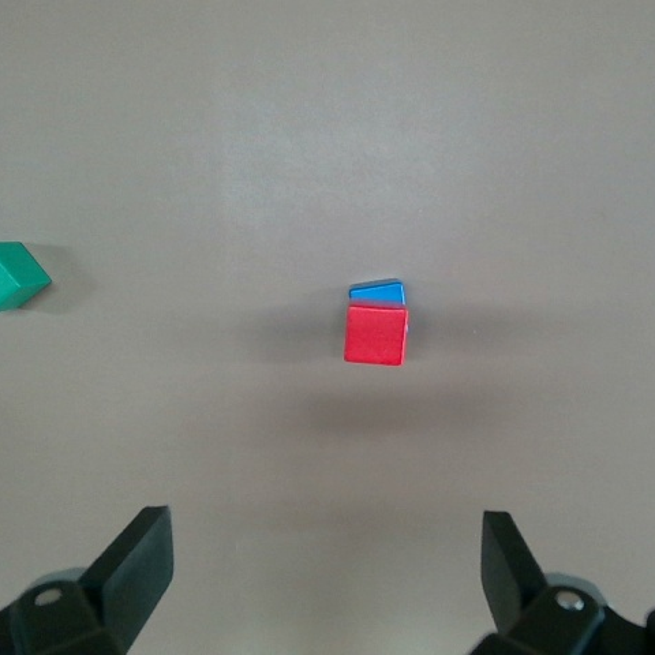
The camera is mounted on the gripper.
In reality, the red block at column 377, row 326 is 1.9 in wide.
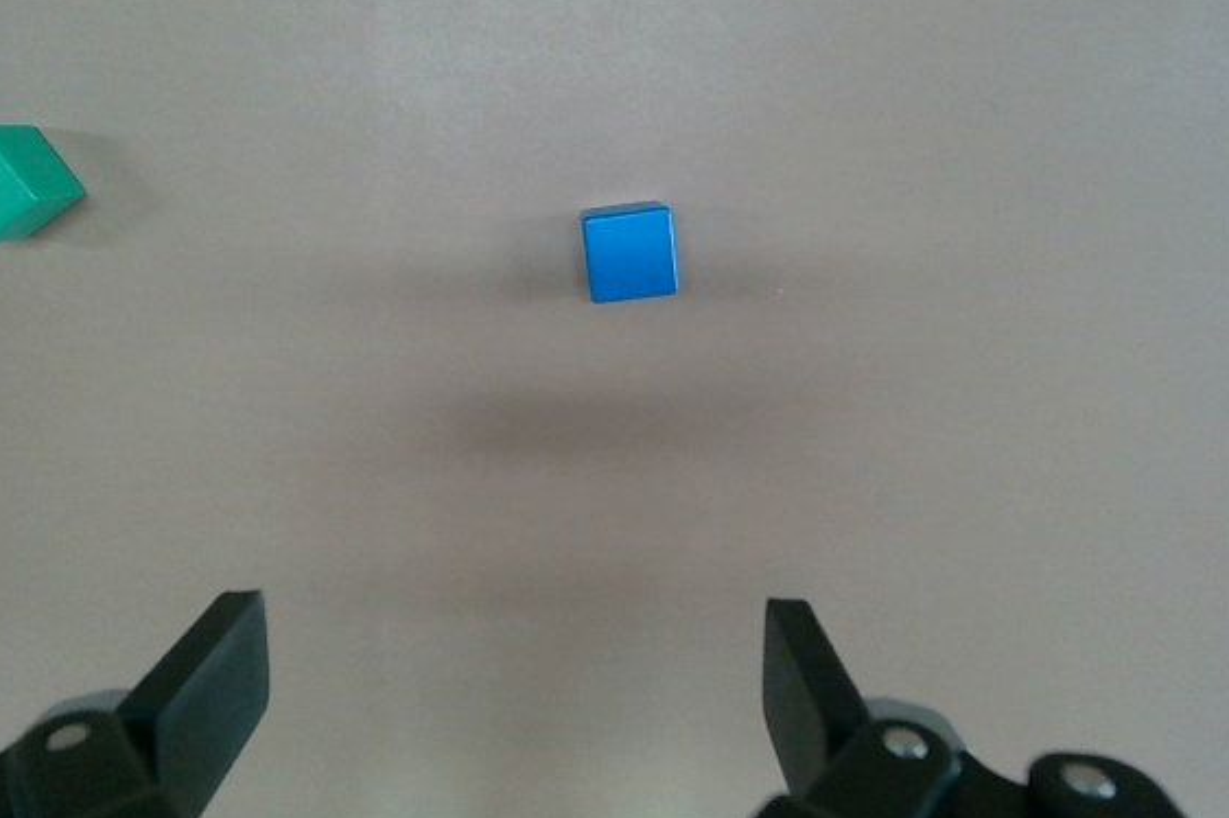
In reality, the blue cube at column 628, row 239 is 1.9 in wide.
